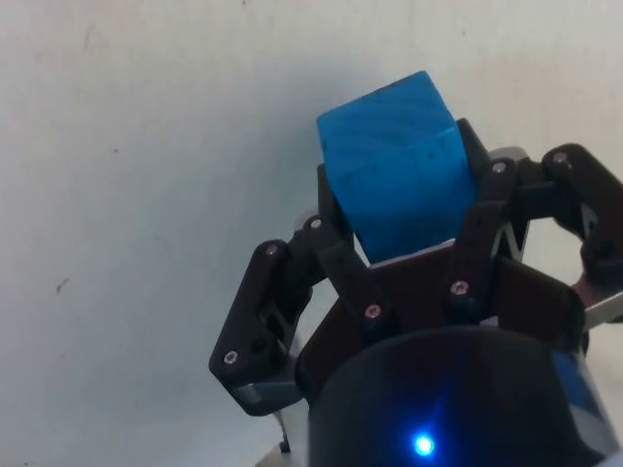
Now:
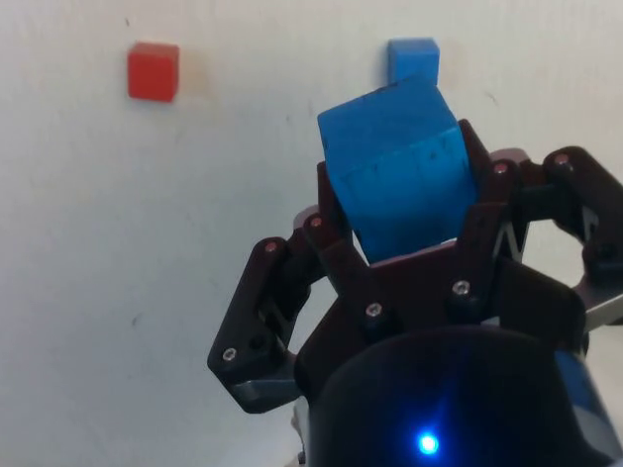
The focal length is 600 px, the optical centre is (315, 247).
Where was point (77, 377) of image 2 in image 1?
[0, 360]
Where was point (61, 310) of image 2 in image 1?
out of view
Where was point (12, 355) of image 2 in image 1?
out of view
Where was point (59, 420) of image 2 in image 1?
out of view
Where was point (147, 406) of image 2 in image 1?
[92, 393]
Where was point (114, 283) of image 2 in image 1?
[31, 242]
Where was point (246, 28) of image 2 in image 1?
out of view
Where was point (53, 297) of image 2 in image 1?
out of view
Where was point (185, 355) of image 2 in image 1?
[136, 333]
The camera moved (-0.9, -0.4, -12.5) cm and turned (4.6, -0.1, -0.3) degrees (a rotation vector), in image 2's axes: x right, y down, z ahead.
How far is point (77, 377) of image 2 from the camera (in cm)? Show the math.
Same point in image 1: (0, 360)
Lens distortion: small
With the camera's turn undone = (0, 360) rotated by (-4.6, 0.1, 0.3) degrees = (-5, 409)
Parallax in x = -5 - 77 = -82 px
Pixels from centre = -5 - 315 = -320 px
Depth = (focal length * move right - pixels from centre * move ahead) / parallax = (600 * (-0.9) - (-320) * (-12.5)) / (-82) = (-540 - 4000) / (-82) = -4540 / (-82) = 55.4 cm
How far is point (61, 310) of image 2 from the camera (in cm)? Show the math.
Same point in image 1: out of view, so can't triangulate
Depth: about 51.2 cm
